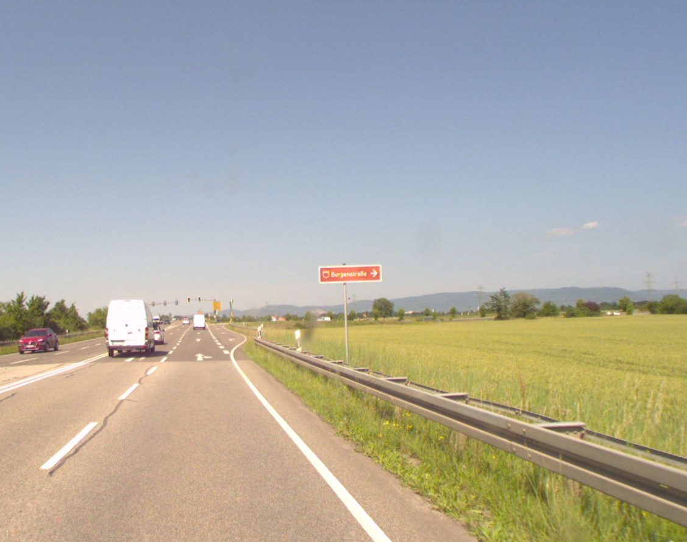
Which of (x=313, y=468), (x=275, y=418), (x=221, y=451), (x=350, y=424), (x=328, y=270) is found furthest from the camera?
(x=328, y=270)

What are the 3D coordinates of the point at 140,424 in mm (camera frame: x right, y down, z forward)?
(-3130, 2344, 8589)

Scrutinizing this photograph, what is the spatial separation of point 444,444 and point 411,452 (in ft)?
1.55

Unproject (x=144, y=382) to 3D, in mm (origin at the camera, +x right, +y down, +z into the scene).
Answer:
(-5298, 2909, 14913)

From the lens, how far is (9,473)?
17.8 feet

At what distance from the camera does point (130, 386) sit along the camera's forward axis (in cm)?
1373

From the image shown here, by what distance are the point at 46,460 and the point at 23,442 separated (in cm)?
121

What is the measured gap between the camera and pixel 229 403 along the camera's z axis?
1118cm

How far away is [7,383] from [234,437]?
32.3 feet

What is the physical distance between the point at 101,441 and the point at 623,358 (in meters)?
28.1

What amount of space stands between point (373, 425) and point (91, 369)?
1372 centimetres

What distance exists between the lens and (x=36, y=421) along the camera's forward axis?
8429 mm

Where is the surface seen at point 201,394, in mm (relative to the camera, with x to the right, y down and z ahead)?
(-3103, 2657, 12474)

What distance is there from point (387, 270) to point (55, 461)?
1035 centimetres

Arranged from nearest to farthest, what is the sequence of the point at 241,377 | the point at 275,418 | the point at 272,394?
the point at 275,418 → the point at 272,394 → the point at 241,377

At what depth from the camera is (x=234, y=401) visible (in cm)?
1160

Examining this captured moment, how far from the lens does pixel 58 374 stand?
652 inches

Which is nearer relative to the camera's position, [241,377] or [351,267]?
[351,267]

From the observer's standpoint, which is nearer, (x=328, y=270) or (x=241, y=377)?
(x=328, y=270)

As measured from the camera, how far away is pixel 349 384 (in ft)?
33.9

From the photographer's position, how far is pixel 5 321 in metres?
50.5

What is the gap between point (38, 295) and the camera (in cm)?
6444

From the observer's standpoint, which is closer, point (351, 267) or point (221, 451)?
point (221, 451)
